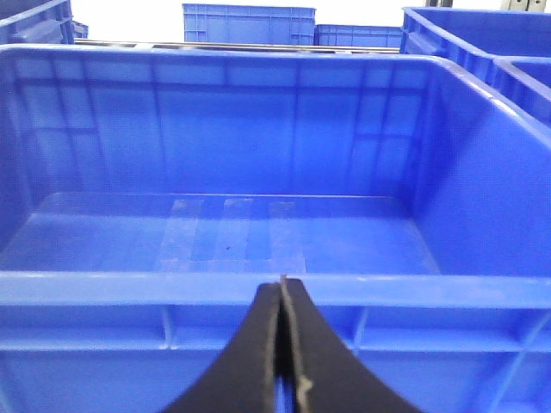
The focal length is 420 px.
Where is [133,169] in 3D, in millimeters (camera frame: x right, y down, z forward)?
(-153, -30, 446)

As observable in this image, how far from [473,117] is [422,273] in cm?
13.9

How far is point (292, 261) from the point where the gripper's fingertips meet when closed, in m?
0.266

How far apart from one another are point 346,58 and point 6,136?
317 millimetres

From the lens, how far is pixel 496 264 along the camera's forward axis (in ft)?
0.990

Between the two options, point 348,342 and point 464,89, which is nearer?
point 348,342

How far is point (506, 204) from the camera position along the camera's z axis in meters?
0.292

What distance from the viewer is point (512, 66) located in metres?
0.363

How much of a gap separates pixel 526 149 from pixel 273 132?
22.8 cm

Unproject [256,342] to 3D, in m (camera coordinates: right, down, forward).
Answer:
(-0.004, 0.028, 0.083)

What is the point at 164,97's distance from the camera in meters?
0.406

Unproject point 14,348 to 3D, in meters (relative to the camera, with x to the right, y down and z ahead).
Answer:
(-0.104, 0.059, 0.167)

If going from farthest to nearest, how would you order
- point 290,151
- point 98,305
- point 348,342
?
point 290,151 > point 348,342 > point 98,305

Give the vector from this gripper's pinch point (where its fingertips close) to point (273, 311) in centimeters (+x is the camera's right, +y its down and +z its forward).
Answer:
(-0.2, -0.6, -2.3)

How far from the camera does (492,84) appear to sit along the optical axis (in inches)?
14.51

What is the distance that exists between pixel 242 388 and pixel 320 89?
0.367 meters

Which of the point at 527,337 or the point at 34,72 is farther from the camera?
the point at 34,72

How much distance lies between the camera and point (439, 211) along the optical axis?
1.275 ft

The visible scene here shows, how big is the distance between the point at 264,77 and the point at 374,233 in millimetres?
187

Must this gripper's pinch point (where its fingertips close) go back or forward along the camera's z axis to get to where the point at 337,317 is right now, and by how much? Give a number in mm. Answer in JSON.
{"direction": "forward", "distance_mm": 44}

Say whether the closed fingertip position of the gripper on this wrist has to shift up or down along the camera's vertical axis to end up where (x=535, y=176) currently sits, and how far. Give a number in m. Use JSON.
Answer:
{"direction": "up", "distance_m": 0.045}

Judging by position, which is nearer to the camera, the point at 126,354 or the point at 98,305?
the point at 98,305

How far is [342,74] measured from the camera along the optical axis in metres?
0.400

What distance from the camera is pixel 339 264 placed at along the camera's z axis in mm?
382

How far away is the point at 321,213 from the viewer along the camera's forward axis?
444 mm

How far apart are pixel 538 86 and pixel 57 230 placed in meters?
0.435

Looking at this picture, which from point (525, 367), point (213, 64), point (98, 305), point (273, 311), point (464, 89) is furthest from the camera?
point (213, 64)
